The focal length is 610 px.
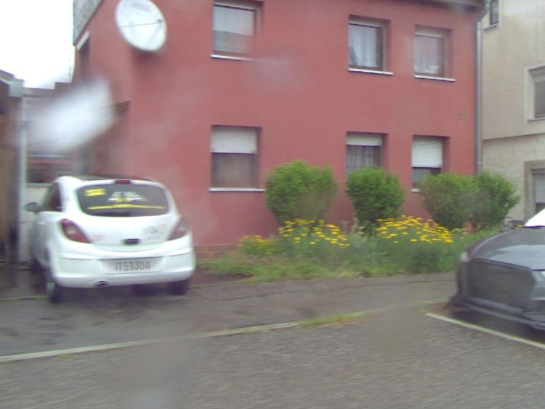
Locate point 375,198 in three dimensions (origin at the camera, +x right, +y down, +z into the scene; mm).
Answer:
(1913, -110, 11429)

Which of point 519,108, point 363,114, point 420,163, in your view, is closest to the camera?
point 363,114

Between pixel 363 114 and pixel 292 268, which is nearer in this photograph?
pixel 292 268

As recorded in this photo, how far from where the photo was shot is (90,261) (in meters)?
6.70

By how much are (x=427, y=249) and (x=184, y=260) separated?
436cm

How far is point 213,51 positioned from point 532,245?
7355 millimetres

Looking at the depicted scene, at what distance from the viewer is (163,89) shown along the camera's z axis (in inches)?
434

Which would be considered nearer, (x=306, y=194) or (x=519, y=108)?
(x=306, y=194)

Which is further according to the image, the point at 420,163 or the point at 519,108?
the point at 519,108

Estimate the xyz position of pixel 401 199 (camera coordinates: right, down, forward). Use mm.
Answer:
(2797, -113, 13360)

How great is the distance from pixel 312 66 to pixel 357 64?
1274mm

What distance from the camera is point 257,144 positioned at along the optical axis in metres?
11.9

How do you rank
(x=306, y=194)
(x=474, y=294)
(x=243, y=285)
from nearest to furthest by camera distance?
(x=474, y=294), (x=243, y=285), (x=306, y=194)

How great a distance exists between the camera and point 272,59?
11.9 m

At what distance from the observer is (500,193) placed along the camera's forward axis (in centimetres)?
1272

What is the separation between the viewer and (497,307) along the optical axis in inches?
245

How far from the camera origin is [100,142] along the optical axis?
12.7 metres

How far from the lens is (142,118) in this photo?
1088 centimetres

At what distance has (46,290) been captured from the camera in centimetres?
664

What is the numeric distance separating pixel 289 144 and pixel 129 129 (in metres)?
3.22

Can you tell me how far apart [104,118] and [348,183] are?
16.6 feet

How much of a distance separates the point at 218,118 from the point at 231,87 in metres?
0.64

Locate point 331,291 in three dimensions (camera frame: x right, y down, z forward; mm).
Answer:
(732, 1058, 7797)
